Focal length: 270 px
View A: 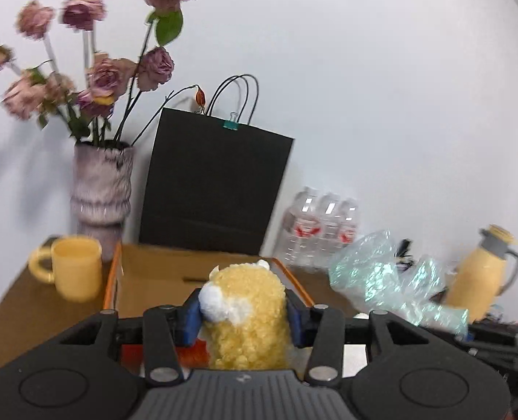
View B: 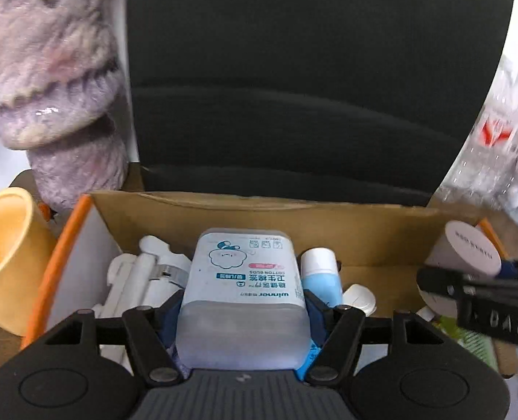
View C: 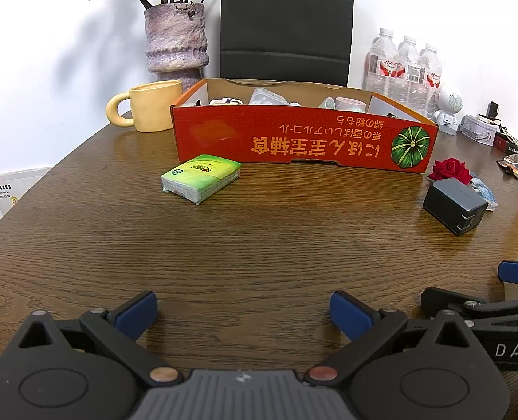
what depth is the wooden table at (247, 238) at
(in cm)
20.0

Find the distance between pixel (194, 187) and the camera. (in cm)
22.6

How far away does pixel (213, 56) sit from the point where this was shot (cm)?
54.0

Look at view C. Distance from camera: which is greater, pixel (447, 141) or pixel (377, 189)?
pixel (447, 141)

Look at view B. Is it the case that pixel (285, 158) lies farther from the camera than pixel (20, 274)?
Yes

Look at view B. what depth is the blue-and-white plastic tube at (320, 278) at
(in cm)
17.7

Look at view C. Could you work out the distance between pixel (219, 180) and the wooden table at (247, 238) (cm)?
7.2

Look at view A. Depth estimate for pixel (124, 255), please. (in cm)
43.1

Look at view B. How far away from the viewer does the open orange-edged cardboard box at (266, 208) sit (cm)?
16.6

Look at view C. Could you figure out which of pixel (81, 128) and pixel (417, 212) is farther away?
pixel (81, 128)

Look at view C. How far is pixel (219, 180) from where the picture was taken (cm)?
24.5

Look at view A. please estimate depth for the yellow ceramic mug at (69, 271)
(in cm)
33.4

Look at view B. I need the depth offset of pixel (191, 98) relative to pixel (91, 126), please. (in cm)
-3.3

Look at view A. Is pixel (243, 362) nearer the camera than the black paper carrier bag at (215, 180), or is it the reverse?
pixel (243, 362)

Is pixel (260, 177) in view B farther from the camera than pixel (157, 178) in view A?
No

